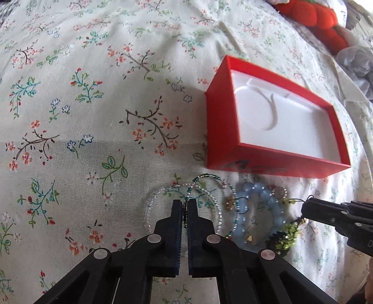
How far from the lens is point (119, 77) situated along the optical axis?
0.505 feet

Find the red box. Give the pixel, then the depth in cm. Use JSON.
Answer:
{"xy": [275, 161], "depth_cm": 13.0}

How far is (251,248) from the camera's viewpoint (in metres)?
0.14

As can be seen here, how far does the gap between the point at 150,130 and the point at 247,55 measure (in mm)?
206

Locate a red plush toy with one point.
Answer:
[319,21]

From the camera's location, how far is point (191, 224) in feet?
0.29

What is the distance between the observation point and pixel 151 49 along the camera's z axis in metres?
0.18

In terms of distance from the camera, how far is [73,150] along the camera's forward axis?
0.12 m

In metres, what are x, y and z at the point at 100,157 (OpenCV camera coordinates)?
(-0.071, 0.000, 0.126)

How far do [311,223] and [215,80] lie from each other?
0.21m

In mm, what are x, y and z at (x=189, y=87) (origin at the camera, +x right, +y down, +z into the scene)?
(3, -76, 176)

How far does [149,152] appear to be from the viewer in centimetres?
14.0

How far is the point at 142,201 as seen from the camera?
0.426ft

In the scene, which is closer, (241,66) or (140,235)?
(140,235)

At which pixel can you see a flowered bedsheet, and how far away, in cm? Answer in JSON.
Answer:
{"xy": [93, 116], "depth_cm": 13.3}

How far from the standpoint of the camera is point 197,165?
15.3 cm

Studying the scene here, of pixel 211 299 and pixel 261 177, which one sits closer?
pixel 211 299

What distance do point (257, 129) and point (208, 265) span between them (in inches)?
4.61

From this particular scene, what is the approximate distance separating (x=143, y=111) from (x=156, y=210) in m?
0.09

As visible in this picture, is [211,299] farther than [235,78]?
No
